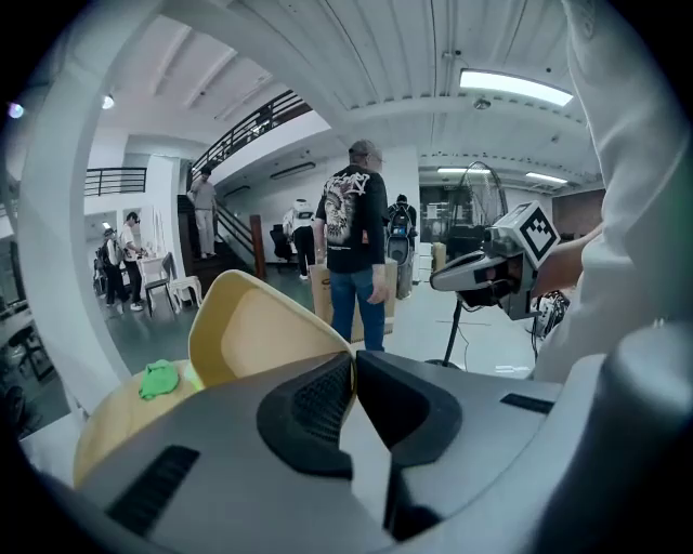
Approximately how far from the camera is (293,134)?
2.178 meters

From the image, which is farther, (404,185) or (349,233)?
(404,185)

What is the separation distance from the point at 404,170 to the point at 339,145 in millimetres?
1452

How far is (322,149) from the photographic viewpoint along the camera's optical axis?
9.854 ft

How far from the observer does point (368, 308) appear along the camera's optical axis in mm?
1086

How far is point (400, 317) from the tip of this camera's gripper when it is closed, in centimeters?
214.0

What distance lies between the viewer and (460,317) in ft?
6.225

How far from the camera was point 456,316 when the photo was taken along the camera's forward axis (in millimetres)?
931

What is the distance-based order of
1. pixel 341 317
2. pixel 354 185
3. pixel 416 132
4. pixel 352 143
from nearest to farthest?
pixel 354 185
pixel 341 317
pixel 416 132
pixel 352 143

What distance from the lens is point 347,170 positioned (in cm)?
92.5

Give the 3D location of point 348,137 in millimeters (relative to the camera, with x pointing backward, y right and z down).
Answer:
(-2614, 0, -2634)

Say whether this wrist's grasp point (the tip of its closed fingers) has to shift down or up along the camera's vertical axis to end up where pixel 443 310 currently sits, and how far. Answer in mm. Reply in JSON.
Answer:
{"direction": "down", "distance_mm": 471}

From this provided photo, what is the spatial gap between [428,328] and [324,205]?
1.743 meters

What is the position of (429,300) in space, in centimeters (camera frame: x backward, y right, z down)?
(-249.9, 133.0, 43.1)

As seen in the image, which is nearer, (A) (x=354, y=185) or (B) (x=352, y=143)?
(A) (x=354, y=185)

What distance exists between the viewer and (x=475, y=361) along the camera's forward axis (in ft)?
3.839

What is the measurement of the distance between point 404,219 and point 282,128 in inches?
107.76

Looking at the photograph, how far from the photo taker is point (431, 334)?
1.655m

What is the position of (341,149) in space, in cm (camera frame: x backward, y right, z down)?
(-307.8, -14.3, -273.4)

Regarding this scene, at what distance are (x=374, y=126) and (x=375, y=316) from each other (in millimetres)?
3069

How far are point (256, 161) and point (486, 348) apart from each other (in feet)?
15.360

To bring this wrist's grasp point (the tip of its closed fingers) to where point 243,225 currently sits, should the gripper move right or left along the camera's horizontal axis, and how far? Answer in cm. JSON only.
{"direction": "left", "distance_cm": 241.4}

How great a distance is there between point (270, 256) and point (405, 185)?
3.859m

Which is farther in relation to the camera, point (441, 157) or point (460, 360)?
point (441, 157)

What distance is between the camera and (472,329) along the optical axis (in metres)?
1.625

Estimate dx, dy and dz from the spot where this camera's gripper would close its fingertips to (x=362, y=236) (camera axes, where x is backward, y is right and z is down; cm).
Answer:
(-83.1, 7.5, -27.5)

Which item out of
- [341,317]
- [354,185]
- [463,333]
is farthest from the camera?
[463,333]
